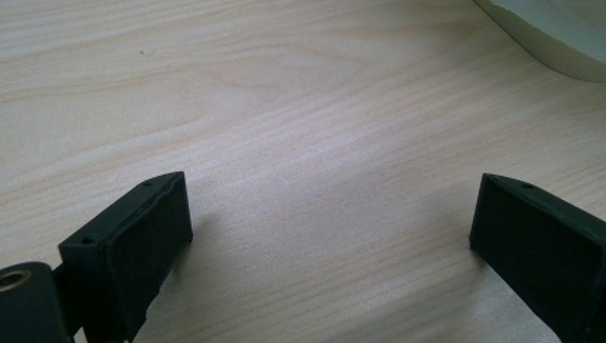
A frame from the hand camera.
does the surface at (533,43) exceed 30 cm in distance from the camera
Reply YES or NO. NO
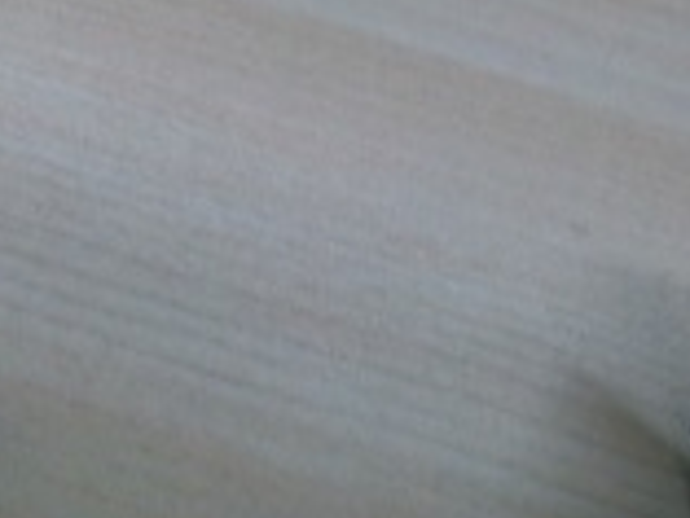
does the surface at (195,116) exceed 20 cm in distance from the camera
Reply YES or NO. NO
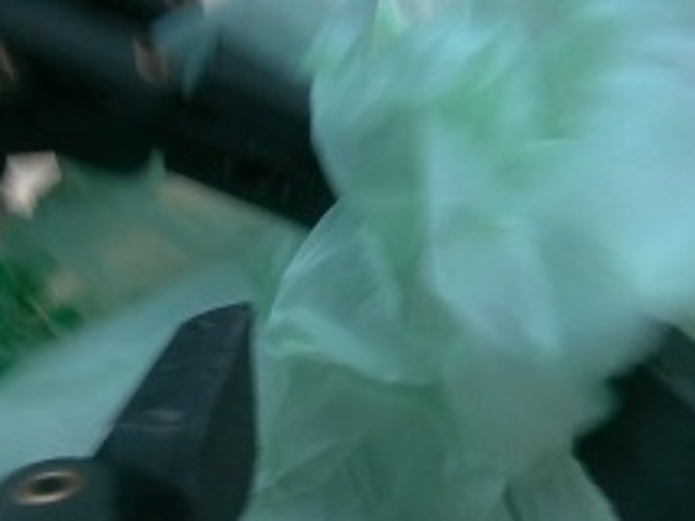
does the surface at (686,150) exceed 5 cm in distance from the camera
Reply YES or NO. YES
